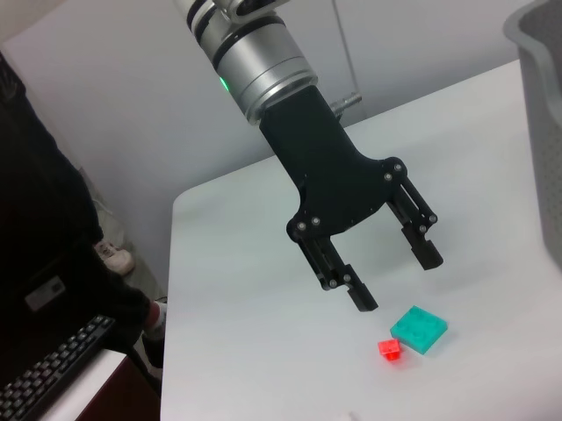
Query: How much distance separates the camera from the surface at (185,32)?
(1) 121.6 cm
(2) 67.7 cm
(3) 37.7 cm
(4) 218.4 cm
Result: (2) 67.7 cm
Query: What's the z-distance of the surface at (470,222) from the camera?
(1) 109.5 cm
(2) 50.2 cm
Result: (2) 50.2 cm
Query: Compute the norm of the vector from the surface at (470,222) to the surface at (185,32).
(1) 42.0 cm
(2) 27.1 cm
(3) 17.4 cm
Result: (1) 42.0 cm
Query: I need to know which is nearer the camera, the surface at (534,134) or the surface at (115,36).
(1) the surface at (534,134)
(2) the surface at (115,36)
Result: (1) the surface at (534,134)
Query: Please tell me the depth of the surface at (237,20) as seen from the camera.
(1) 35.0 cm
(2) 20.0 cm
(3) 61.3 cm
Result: (1) 35.0 cm
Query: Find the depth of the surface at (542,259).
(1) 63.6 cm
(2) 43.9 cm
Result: (2) 43.9 cm
